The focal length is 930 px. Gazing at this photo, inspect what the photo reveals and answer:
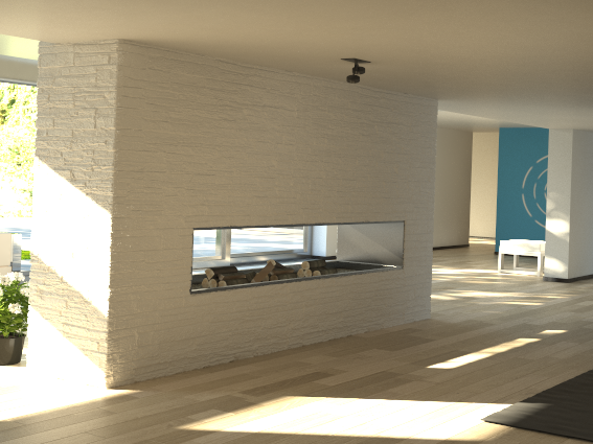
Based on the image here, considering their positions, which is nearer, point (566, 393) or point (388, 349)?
point (566, 393)

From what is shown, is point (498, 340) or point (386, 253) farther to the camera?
point (386, 253)

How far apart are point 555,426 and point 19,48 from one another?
22.6ft

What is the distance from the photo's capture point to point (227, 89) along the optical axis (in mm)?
5943

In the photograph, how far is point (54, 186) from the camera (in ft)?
18.1

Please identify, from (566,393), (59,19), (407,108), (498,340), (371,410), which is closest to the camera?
(59,19)

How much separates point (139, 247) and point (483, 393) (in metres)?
2.16

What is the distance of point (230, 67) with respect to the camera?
5.94 m

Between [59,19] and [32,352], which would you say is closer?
[59,19]

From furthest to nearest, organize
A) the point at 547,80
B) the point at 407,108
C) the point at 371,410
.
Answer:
1. the point at 407,108
2. the point at 547,80
3. the point at 371,410

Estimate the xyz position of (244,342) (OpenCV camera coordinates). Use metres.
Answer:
(-0.34, 0.79, 6.21)

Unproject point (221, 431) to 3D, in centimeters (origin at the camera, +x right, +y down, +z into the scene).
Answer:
(-35, 99, 447)

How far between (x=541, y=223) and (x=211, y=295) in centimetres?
1050

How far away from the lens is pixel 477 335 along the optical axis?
7387 millimetres

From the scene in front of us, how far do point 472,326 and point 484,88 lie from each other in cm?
210

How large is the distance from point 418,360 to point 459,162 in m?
11.2

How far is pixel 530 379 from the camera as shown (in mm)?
5782

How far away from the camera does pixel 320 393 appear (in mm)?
5298

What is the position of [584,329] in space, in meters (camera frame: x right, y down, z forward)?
(2.46, 0.92, 7.85)

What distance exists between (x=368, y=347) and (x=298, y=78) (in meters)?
2.00

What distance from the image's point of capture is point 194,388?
536cm

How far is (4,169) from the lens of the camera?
9.49 metres

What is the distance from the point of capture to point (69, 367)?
216 inches
